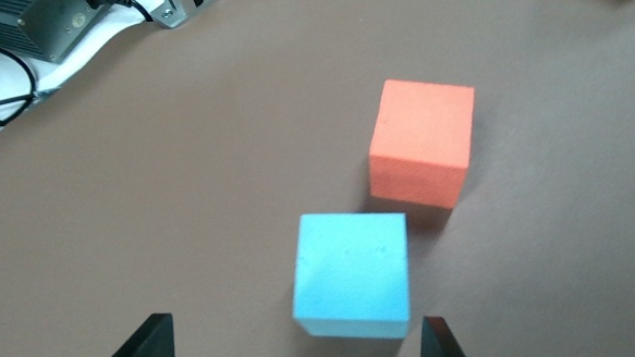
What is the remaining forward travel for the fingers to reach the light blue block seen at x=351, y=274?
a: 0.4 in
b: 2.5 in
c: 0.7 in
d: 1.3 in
b
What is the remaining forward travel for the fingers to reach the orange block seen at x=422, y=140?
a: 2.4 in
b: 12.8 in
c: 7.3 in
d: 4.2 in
d
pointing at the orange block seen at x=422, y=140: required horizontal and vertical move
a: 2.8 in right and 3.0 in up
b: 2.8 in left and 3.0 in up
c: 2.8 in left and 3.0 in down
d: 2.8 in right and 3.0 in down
a
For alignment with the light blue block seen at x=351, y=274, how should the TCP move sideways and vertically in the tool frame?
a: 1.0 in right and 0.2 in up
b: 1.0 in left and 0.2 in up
a
